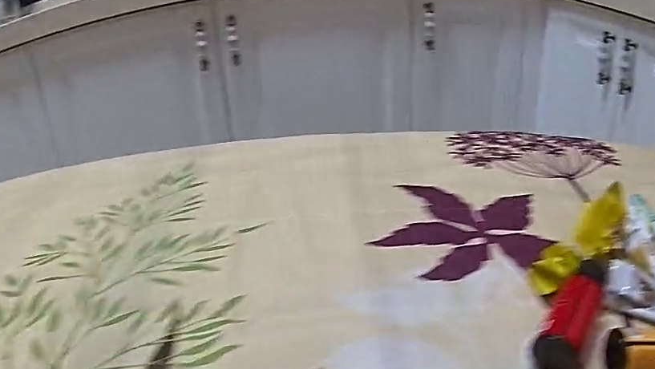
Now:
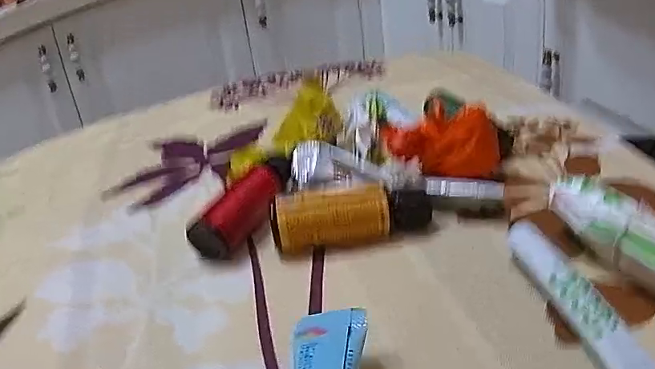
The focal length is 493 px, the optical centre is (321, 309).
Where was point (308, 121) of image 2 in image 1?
[604, 226]
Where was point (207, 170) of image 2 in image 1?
[497, 249]
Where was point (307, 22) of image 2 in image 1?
[471, 55]
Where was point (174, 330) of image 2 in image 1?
out of view
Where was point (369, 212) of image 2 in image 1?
out of view
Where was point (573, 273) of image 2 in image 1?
out of view
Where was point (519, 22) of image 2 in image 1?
out of view
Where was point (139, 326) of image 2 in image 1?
out of view
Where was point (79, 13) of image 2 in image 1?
out of view
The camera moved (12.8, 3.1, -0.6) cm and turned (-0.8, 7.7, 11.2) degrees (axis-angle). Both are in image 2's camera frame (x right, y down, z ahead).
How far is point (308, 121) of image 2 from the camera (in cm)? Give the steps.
Same point in image 1: (604, 226)
Lens distortion: too large to triangulate
Depth by eye ≈ 27.8 cm
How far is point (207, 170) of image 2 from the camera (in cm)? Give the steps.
Same point in image 1: (497, 249)
Lens distortion: too large to triangulate
Depth by eye ≈ 29.7 cm
